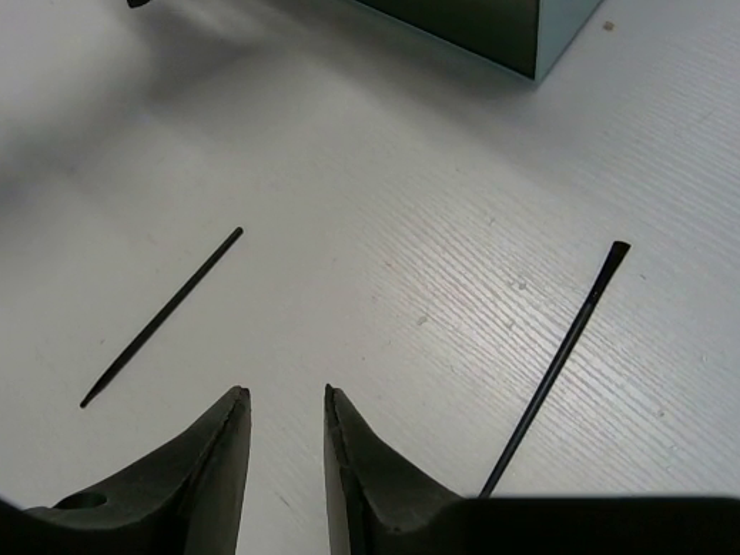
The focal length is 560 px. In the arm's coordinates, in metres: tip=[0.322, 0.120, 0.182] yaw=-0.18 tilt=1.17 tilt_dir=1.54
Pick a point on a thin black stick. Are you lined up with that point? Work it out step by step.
Thin black stick: at (618, 251)
Spot straight below the gripper: (398, 444)
Gap right in the image ≈ 0.118 m
Gap up in the image ≈ 0.096 m
Image right, in the arm's axes = (cos(yaw), sin(yaw)) = (cos(-0.18), sin(-0.18)) = (0.984, -0.179)
Image up, in the arm's axes = (-sin(yaw), cos(yaw)) = (0.179, 0.984)
Move = gap right × image right + gap up × image up = 0.118 × (0.984, -0.179) + 0.096 × (0.179, 0.984) = (0.133, 0.073) m
Goal = tip + move = (0.322, 0.120) + (0.133, 0.073) = (0.455, 0.193) m
Distance to move = √(0.133² + 0.073²) = 0.152 m
Lined up (within 0.02 m)? 0.152 ≥ 0.02, so no
